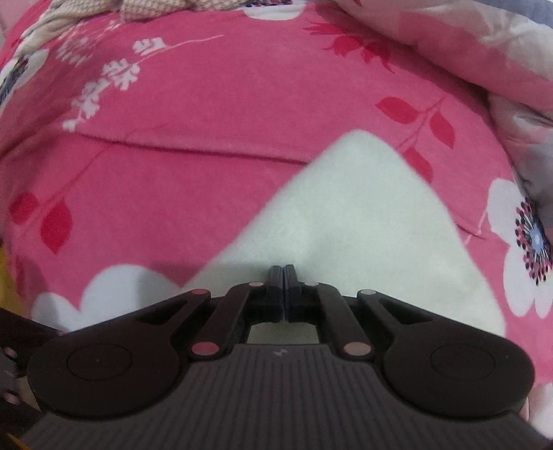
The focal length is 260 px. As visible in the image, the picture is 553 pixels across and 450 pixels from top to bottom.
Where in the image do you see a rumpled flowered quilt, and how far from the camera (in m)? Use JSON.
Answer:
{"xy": [466, 45], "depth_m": 0.187}

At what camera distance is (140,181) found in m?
0.165

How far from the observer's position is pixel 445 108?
0.233 meters

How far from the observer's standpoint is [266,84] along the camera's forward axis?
210 millimetres

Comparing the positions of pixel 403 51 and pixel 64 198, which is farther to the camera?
pixel 403 51

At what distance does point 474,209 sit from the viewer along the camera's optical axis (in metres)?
0.200

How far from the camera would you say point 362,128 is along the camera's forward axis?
0.670 feet

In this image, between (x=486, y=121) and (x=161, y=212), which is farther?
(x=486, y=121)

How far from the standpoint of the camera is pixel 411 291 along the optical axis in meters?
0.147

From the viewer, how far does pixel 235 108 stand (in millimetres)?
196

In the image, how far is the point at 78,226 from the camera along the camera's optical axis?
0.150 m

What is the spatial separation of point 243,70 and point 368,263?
200 mm

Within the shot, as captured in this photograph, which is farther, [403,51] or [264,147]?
[403,51]

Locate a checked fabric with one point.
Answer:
(149, 7)

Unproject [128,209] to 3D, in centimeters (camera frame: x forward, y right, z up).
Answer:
(15.7, -10.5, 0.6)

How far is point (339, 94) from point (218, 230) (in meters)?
0.161

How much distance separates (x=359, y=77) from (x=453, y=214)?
162 mm

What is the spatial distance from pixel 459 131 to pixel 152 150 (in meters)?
0.301

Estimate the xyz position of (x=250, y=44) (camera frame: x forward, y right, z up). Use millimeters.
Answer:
(234, -34, 186)
